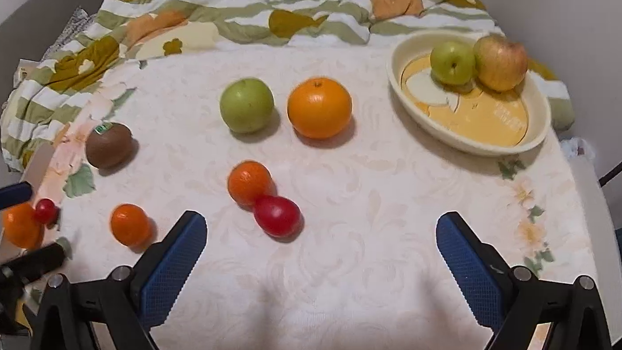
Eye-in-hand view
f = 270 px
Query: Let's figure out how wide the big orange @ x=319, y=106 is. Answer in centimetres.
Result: Around 5.7cm.
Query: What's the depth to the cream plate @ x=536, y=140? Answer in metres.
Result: Around 0.198m.
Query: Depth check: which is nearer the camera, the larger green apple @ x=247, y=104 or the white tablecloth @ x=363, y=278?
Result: The white tablecloth.
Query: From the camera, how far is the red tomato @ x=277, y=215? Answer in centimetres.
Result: Around 18.5cm.
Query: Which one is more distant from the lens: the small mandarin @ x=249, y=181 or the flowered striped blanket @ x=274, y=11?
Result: The flowered striped blanket.
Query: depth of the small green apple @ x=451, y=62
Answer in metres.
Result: Around 0.260m.
